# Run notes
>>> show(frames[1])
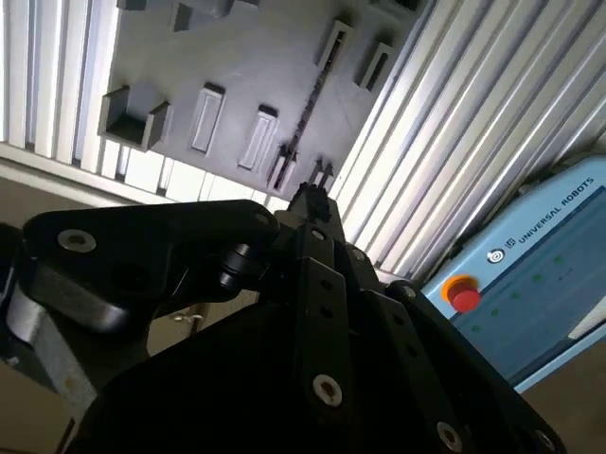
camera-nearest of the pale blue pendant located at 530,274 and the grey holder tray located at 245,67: The grey holder tray.
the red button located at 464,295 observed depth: 36.1 centimetres.
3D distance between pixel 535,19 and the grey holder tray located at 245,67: 23.3 centimetres.
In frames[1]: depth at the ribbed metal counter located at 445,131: 33.9 centimetres.
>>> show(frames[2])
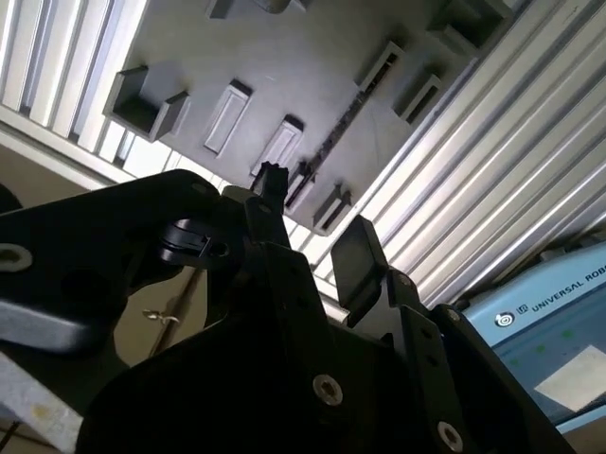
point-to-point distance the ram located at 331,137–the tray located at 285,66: 6.3 centimetres.
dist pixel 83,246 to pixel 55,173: 31.7 centimetres.
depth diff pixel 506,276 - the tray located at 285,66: 9.0 centimetres.
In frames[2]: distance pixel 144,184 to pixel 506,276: 36.2 centimetres.
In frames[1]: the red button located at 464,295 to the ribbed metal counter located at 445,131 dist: 15.7 centimetres.
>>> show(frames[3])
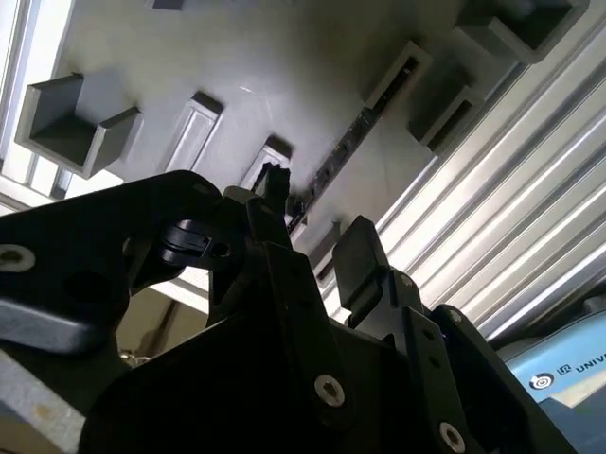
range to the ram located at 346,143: 21.6 centimetres.
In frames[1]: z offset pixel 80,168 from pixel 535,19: 5.5 centimetres.
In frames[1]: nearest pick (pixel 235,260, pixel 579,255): Pixel 235,260.
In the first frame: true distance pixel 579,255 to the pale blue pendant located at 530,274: 4.9 centimetres.
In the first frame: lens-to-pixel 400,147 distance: 34.5 centimetres.
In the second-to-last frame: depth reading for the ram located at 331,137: 29.4 centimetres.
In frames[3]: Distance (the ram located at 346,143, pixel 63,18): 16.5 centimetres.
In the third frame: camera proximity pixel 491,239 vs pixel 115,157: Pixel 115,157.
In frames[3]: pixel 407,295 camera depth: 11.2 centimetres.
